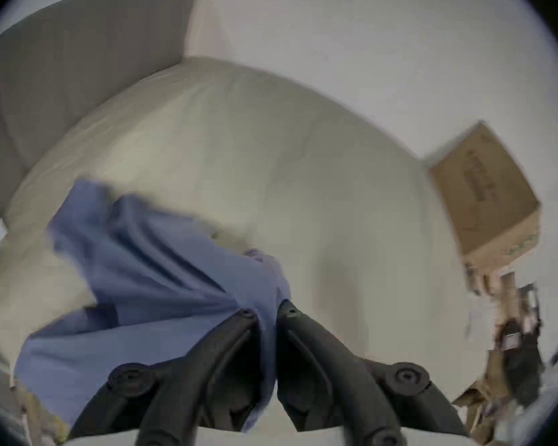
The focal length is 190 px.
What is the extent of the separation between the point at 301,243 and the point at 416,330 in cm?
35.8

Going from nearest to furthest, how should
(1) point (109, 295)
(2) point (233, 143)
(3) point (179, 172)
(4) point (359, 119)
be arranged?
(1) point (109, 295) → (3) point (179, 172) → (2) point (233, 143) → (4) point (359, 119)

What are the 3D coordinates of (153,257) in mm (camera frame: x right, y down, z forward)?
(-154, 43, 200)

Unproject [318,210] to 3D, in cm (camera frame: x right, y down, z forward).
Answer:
(7.6, -2.3, 36.6)

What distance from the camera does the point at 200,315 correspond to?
20.7 centimetres

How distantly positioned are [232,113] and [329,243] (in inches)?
15.42

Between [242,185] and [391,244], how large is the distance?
1.208 feet

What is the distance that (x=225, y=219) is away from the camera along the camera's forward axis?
284mm

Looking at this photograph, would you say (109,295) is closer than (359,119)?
Yes

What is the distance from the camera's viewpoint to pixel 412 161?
82.5 centimetres

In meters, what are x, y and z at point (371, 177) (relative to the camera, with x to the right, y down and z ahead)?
(0.277, -0.135, 0.521)

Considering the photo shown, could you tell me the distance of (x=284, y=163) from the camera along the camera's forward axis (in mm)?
395

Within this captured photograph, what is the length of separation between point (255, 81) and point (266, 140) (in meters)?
0.39

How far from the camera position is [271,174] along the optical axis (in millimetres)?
366

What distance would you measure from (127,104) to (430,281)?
96.2 cm

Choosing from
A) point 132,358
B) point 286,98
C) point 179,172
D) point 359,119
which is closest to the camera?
point 132,358

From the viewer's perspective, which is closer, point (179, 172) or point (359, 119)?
point (179, 172)

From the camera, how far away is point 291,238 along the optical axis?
1.028 feet

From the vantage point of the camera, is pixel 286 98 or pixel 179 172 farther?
pixel 286 98

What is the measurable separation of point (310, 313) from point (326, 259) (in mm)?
97

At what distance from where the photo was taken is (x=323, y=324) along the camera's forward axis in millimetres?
262

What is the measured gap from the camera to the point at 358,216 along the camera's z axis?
16.00 inches

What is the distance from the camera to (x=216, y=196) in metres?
0.30
